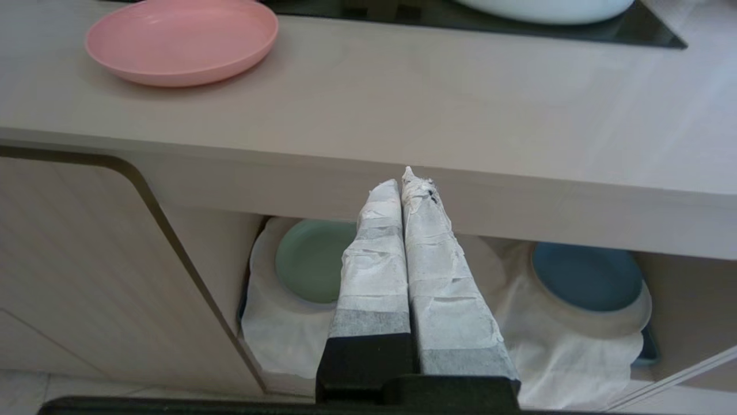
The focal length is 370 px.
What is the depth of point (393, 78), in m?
0.398
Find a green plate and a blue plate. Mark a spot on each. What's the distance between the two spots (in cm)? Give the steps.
Green plate: pixel (307, 263), depth ≈ 72.9 cm
Blue plate: pixel (585, 276), depth ≈ 73.7 cm
Offset in the image plane ≈ 55.3 cm
Depth offset = 73.7 − 72.9 = 0.8 cm
Distance = √(offset in the image plane² + depth offset²) = √(55.3² + 0.8²) = 55.3 cm
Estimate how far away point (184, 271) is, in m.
0.473
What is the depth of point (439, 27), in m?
0.488
